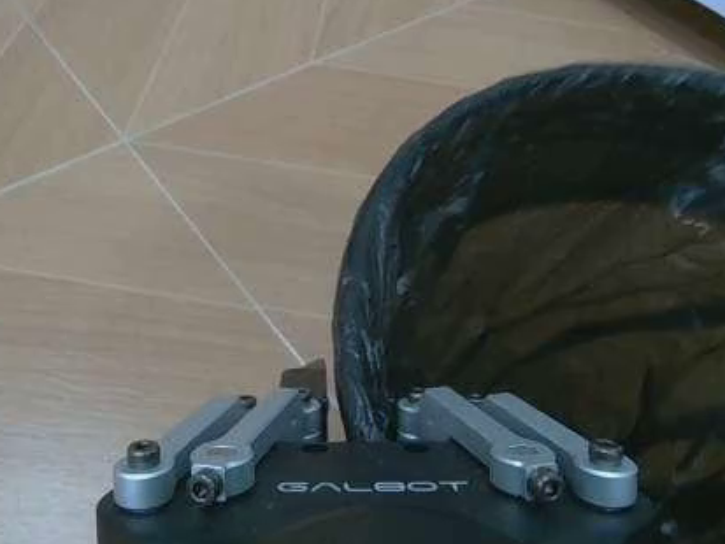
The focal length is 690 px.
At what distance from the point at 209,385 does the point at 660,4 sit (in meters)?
0.680

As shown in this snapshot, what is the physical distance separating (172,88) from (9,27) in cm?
18.4

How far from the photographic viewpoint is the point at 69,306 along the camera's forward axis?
1.531 feet

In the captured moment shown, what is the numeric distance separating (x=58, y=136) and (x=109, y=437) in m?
0.274

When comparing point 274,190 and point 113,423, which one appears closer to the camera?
point 113,423

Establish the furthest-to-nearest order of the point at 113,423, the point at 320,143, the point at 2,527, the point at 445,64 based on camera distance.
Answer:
the point at 445,64 > the point at 320,143 > the point at 113,423 > the point at 2,527

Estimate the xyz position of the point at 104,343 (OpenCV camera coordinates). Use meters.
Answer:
(-0.172, 0.047, 0.455)

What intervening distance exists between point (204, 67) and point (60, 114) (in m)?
0.139

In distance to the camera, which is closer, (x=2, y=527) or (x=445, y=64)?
(x=2, y=527)

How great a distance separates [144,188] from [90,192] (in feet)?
0.137

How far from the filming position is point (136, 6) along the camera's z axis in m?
0.677

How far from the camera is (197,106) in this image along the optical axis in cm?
60.0

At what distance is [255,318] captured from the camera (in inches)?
18.99

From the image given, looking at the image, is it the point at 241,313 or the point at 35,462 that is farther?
the point at 241,313

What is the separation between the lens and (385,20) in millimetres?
713

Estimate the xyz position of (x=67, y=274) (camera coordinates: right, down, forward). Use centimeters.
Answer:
(-21.0, 0.2, 48.0)

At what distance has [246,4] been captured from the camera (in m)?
0.700

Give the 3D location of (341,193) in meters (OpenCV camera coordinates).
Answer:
(-0.018, -0.064, 0.562)

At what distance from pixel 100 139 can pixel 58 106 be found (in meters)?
0.058

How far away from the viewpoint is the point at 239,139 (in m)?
0.583

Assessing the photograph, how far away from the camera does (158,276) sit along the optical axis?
0.490 meters

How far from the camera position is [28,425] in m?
0.416

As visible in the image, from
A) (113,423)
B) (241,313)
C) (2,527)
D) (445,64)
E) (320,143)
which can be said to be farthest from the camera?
(445,64)
